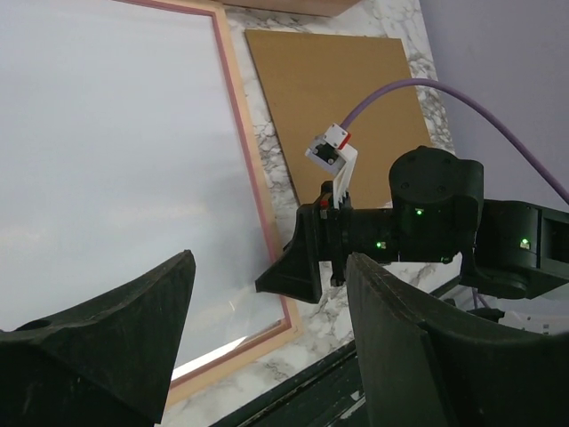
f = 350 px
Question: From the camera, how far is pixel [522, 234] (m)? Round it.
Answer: 0.29

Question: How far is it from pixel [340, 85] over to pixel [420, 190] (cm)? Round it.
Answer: 38

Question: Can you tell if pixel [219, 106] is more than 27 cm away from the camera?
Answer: Yep

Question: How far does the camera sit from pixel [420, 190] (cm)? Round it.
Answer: 27

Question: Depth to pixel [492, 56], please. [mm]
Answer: 739

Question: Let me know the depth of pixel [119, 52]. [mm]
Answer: 374

